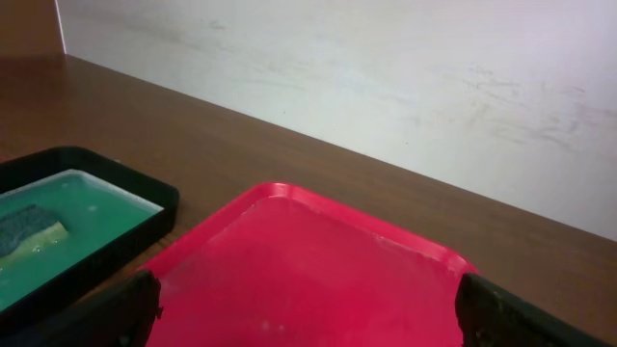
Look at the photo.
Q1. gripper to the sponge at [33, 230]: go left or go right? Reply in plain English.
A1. Horizontally, the sponge at [33, 230] is offset from the gripper to the left.

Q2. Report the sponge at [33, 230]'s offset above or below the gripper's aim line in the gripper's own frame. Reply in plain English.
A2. The gripper's vertical error to the sponge at [33, 230], expressed in its own frame, is 9.9 cm down.

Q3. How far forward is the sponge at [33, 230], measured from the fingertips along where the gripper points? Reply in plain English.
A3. In the pointing direction, the distance still to close between the jaws and the sponge at [33, 230] is 16.7 cm.

